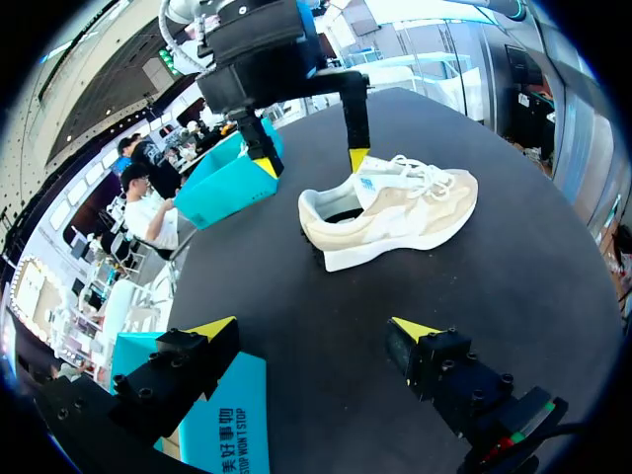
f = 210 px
Let me know the depth of the spot at (175, 337). Report lengths in metres. Digits only.
0.066

Give me the depth of the spot at (234, 105). Report lengths in metres. Digits only.
0.087

Is the distance from the camera to the spot at (296, 188) greater than the distance to the spot at (201, 403)? (Y/N)
Y

Quick one: the spot at (385, 114) or the spot at (463, 97), which is farther out from the camera?
spot at (463, 97)

From this vantage point, how far off is the spot at (352, 393)? Report lengths in metres. Digits only.
0.201

Any idea how far the spot at (385, 114) is from the spot at (463, 97)? Report lengths in metres. Digits only.
1.495

